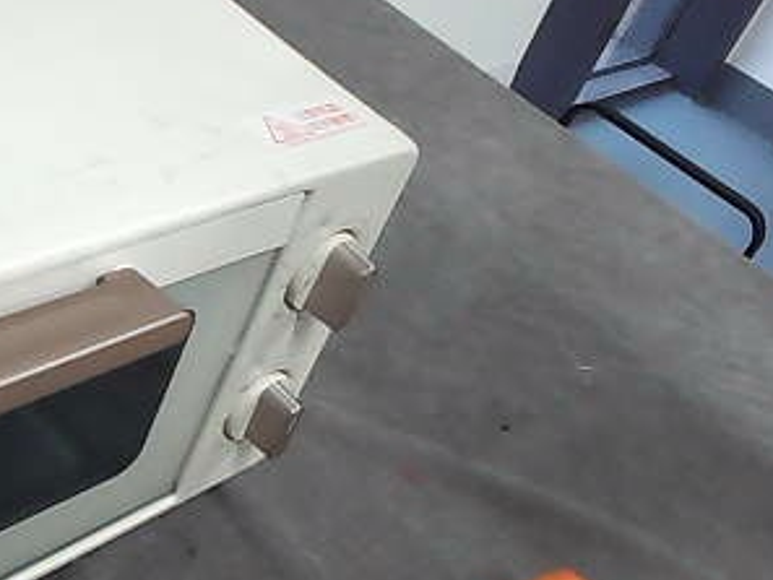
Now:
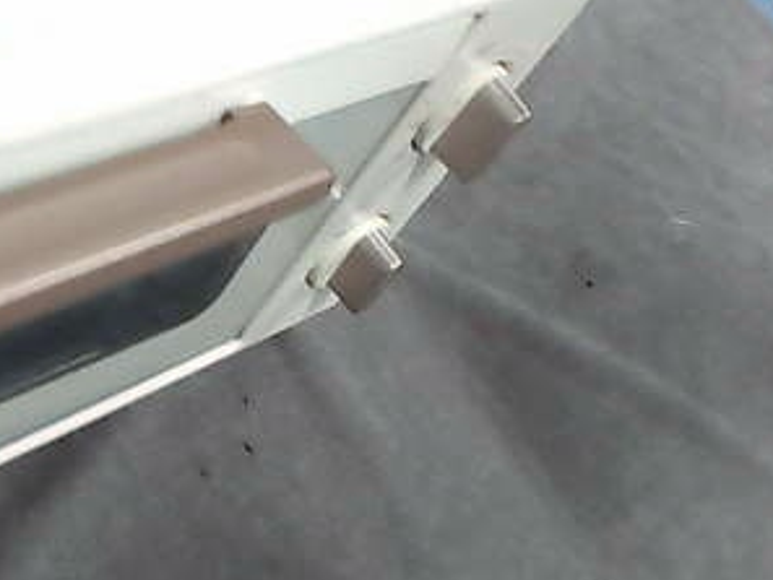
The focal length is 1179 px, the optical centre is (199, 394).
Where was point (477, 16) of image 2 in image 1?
[307, 193]
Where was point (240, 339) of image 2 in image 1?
[177, 491]
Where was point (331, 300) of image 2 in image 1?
[256, 454]
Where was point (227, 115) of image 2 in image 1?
[100, 279]
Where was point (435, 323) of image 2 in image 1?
[364, 472]
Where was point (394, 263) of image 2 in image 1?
[294, 408]
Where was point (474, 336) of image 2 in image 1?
[402, 480]
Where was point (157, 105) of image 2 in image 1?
[36, 272]
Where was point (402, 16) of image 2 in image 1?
[237, 194]
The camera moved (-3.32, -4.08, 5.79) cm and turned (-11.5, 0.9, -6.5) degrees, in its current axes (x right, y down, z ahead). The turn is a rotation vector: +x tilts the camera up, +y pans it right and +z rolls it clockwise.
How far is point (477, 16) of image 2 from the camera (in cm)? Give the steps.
Match in image 1: (307, 193)
Lens distortion: small
With the camera's turn undone = (307, 193) rotated by (11.5, -0.9, 6.5) degrees = (331, -48)
Shift in x = 331 - 477 = -146 px
Pixels from centre = 331 - 199 = 132 px
Depth = (focal length × move right - pixels from centre × move ahead) / shift = (1179 × (-3.32) - 132 × 5.79) / (-146) = (-3914.28 - 764.28) / (-146) = -4678.56 / (-146) = 32.0 cm
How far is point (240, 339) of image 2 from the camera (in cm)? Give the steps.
Match in image 1: (177, 491)
Lens distortion: small
With the camera's turn undone = (177, 491) rotated by (11.5, -0.9, 6.5) degrees = (161, 250)
Shift in y = 250 - 339 = -89 px
Pixels from centre = 250 - 394 = -144 px
Depth = (focal length × move down - pixels from centre × move ahead) / shift = (1179 × (-4.08) - (-144) × 5.79) / (-89) = (-4810.32 - (-833.76)) / (-89) = -3976.56 / (-89) = 44.7 cm
